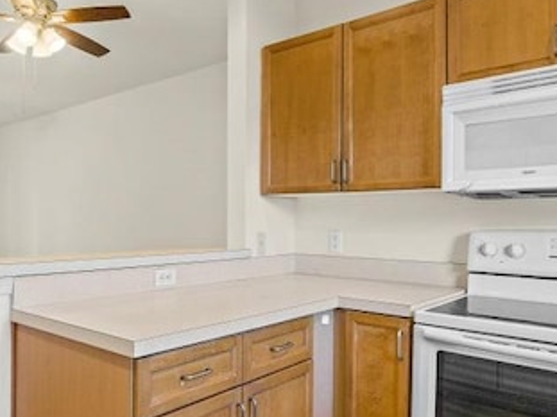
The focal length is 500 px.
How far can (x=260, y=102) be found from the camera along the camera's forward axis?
2.76 m

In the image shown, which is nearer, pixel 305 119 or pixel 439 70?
pixel 439 70

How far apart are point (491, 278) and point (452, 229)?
33 centimetres

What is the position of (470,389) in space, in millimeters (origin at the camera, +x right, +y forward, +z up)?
(617, 1699, -595)

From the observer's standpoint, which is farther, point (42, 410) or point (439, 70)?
point (439, 70)

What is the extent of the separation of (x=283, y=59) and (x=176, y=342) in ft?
5.93

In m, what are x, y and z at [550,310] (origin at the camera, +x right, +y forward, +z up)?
(0.95, 1.89, -0.37)

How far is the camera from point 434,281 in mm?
2422

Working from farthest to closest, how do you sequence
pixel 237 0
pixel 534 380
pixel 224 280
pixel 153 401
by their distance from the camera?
1. pixel 237 0
2. pixel 224 280
3. pixel 534 380
4. pixel 153 401

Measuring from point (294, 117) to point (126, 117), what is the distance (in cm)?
371

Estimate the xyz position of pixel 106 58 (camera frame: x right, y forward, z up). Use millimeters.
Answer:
(-1634, 4647, 1410)

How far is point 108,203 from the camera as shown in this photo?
19.5ft

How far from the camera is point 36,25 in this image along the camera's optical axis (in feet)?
9.89

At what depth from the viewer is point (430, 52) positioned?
221 cm

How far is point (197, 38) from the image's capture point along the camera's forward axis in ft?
13.8

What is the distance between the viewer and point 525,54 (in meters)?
2.01

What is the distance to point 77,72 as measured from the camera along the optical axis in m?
5.00

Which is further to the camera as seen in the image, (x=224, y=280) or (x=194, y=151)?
(x=194, y=151)

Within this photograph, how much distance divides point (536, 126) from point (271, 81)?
130cm

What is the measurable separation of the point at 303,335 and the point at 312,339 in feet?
0.23

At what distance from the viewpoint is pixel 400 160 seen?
2278 mm

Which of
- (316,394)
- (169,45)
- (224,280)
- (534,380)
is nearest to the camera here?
(534,380)

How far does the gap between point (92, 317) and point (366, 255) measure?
1622 mm
